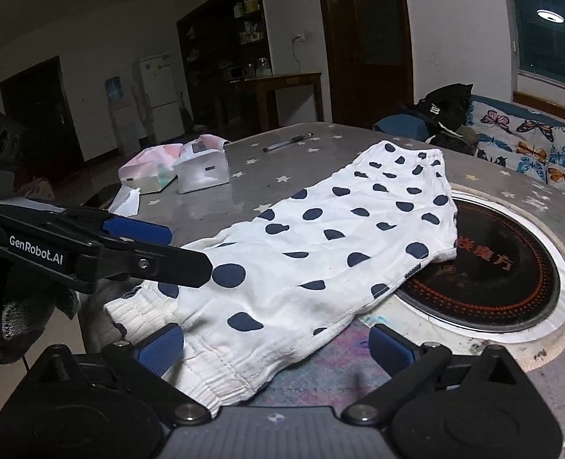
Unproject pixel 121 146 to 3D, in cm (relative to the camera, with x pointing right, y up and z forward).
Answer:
(-247.7, 135.2, 397.5)

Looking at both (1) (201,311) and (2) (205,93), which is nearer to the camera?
(1) (201,311)

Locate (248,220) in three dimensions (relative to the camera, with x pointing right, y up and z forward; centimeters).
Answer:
(-4.0, 1.1, 35.0)

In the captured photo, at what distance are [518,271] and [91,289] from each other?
33.9 cm

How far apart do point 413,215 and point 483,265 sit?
0.306 feet

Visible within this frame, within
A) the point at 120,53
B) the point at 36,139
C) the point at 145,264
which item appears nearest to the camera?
the point at 145,264

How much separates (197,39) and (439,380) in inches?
195.18

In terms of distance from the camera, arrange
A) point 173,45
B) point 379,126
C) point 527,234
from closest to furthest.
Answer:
point 527,234 → point 379,126 → point 173,45

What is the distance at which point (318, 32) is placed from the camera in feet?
7.548

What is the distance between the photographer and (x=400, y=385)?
0.211 ft

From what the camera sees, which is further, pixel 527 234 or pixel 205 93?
pixel 205 93

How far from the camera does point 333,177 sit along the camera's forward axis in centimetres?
38.3

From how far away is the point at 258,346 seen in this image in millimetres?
158

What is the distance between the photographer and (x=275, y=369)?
0.531 feet

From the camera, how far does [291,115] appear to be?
3081 millimetres

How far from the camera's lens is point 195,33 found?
3711mm

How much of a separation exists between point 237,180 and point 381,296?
0.326m

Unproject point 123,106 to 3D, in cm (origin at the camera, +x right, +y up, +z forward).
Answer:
(-243.4, 197.5, 380.9)

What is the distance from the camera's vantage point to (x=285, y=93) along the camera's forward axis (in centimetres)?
297.9

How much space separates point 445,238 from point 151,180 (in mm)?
446

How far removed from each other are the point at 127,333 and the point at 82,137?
479.0 cm

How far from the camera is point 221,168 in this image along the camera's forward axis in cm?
44.7

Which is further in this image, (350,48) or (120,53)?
(120,53)
